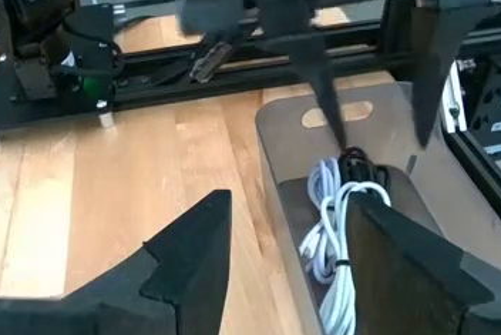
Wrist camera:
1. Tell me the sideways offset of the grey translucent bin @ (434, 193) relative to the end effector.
14.0 centimeters to the right, more or less.
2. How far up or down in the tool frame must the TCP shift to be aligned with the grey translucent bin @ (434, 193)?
Go 11.8 centimeters down.
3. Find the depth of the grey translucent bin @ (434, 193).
37.1 centimeters, roughly.
